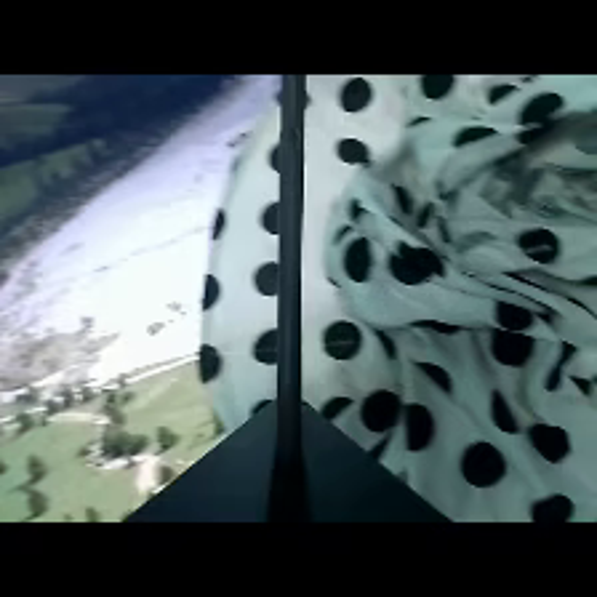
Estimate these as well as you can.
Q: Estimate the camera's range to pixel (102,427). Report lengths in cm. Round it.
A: 42 centimetres
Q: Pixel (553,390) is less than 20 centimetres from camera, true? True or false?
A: false
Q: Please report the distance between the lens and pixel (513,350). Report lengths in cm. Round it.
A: 42 centimetres
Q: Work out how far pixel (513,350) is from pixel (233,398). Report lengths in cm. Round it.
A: 19 centimetres
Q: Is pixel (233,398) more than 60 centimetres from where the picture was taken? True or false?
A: false
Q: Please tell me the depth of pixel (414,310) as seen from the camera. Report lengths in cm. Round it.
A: 42 centimetres
